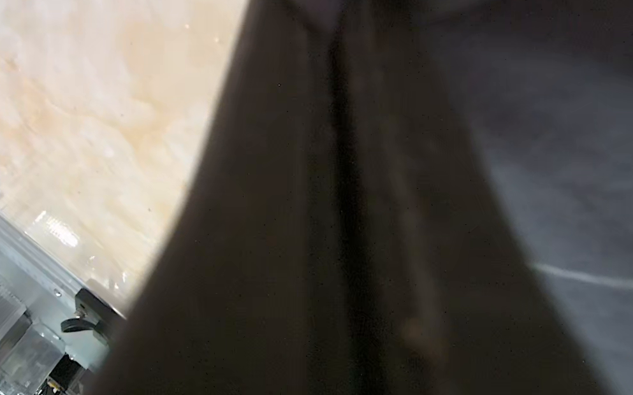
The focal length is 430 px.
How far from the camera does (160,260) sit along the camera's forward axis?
6.1 centimetres

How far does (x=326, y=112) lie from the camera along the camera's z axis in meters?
0.072

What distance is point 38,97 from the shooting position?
19.7cm

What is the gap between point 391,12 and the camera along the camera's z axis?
0.277 feet

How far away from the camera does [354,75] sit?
0.242ft

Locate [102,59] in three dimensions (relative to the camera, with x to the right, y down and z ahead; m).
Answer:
(-0.088, -0.054, 0.159)

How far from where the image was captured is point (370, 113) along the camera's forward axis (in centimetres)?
7.1

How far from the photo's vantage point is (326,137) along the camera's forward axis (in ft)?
0.230

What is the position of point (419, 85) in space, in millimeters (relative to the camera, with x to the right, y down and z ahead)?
(16, -17, 76)

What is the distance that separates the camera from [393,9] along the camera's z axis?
8.5cm

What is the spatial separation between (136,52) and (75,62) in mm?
44

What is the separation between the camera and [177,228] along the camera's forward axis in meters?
0.063

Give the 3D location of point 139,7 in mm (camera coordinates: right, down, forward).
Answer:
(-60, -61, 133)
